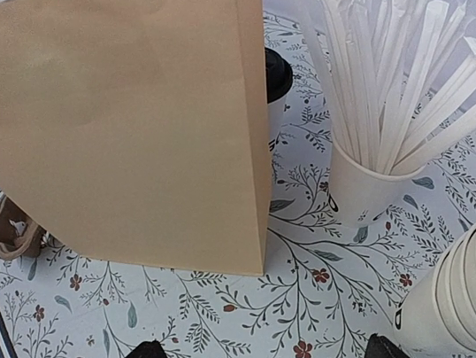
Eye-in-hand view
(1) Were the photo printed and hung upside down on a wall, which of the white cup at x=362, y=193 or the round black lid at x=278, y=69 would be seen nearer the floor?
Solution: the round black lid
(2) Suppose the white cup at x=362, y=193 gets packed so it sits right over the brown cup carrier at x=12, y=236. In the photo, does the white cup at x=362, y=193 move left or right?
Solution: left
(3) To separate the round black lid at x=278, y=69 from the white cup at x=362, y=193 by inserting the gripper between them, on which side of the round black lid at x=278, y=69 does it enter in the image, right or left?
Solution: right
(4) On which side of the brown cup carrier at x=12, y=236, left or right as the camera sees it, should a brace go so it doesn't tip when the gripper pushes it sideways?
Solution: left
